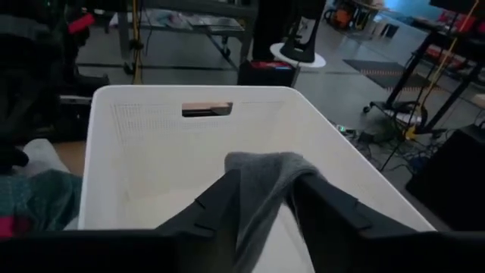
The grey sock near (265, 178) is at a depth of eleven centimetres.
